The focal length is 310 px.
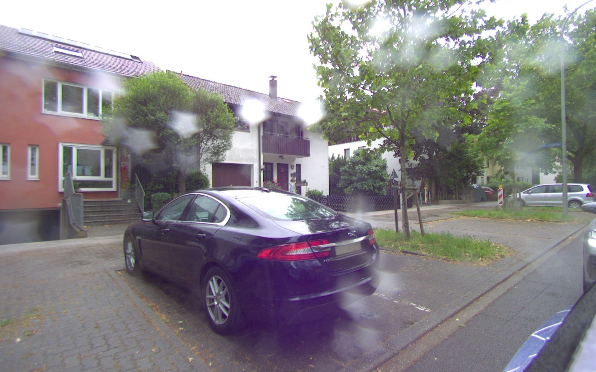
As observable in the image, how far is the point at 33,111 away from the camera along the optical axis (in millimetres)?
13019

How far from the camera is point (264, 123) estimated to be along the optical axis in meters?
19.5

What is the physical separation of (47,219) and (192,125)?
26.9 feet

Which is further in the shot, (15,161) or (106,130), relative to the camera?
(15,161)

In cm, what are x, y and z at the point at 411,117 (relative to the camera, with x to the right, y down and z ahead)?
(324, -173, 846)

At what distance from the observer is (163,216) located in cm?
468

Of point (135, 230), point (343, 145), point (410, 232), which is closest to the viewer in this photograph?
point (135, 230)

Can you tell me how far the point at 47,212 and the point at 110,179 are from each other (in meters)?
2.76

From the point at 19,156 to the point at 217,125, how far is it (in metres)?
8.15

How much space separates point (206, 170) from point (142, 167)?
2948 millimetres

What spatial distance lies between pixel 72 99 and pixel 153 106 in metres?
9.72

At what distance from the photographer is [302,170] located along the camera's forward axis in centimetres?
2117

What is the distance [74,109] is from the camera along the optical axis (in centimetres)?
1738

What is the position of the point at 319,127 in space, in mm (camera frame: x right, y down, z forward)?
(695, -1427, 8331)

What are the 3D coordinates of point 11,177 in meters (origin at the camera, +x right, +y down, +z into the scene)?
(-11.47, -0.21, 12.54)

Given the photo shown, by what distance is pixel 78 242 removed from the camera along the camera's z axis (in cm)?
781

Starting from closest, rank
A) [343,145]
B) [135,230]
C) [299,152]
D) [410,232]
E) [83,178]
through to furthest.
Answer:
[135,230] → [410,232] → [83,178] → [299,152] → [343,145]

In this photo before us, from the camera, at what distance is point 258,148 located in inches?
682

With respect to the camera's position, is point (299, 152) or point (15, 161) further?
point (299, 152)

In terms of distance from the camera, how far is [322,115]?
26.9 ft

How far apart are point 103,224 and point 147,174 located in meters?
3.06

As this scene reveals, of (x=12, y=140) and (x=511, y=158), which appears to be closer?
(x=12, y=140)

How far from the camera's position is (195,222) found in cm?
370
